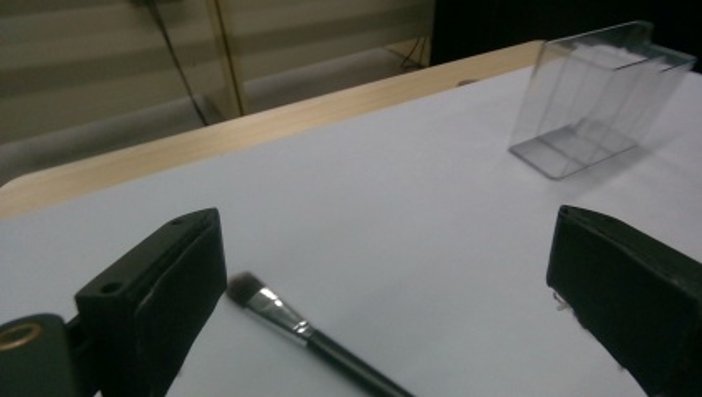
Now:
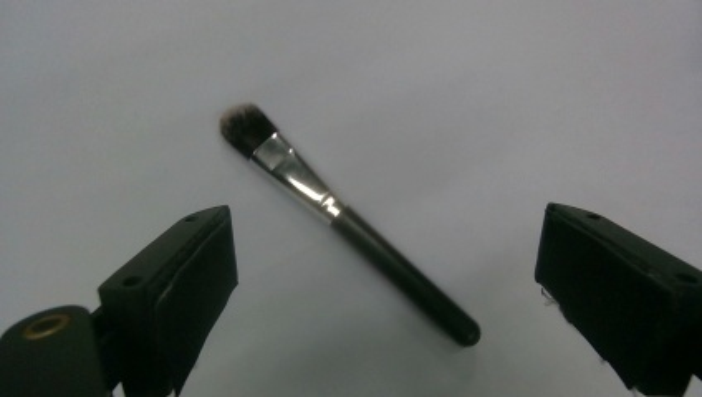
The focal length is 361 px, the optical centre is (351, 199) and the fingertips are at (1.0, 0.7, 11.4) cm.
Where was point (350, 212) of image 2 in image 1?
[320, 333]
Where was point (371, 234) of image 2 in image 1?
[340, 352]
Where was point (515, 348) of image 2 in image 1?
out of view
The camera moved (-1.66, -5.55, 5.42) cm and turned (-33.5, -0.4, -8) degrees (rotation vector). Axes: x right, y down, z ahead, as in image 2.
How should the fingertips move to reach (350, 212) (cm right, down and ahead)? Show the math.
In image 1: (320, 333)
Lens distortion: small
With the camera's turn undone = (320, 333) rotated by (33.5, 0.4, 8) degrees = (321, 110)
Shift in y = 110 - 212 = -102 px
Pixels from centre = 110 - 199 = -89 px
Depth = (focal length · move down - pixels from centre · move ahead) / shift = (361 · (-5.55) - (-89) · 5.42) / (-102) = (-2003.55 - (-482.38)) / (-102) = -1521.17 / (-102) = 14.9 cm
Right of the camera = (x - centre x) · depth / focal length = (350 - 351) · 14.9 / 361 = 0.0 cm
Down from the camera = (y - centre y) · depth / focal length = (212 - 199) · 14.9 / 361 = 0.5 cm
Offset = (right, down, depth) - fingertips = (0.0, 0.5, 14.9) - (1.0, 0.7, 11.4) = (-1.0, -0.2, 3.5) cm
Between the fingers? no
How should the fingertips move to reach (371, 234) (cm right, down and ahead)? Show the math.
In image 1: (340, 352)
Lens distortion: small
With the camera's turn undone = (340, 352) rotated by (33.5, 0.4, 8) degrees = (338, 130)
Shift in y = 130 - 234 = -104 px
Pixels from centre = 130 - 199 = -69 px
Depth = (focal length · move down - pixels from centre · move ahead) / shift = (361 · (-5.55) - (-69) · 5.42) / (-104) = (-2003.55 - (-373.98)) / (-104) = -1629.57 / (-104) = 15.7 cm
Right of the camera = (x - centre x) · depth / focal length = (371 - 351) · 15.7 / 361 = 0.9 cm
Down from the camera = (y - centre y) · depth / focal length = (234 - 199) · 15.7 / 361 = 1.5 cm
Offset = (right, down, depth) - fingertips = (0.9, 1.5, 15.7) - (1.0, 0.7, 11.4) = (-0.1, 0.8, 4.3) cm
Between the fingers? no
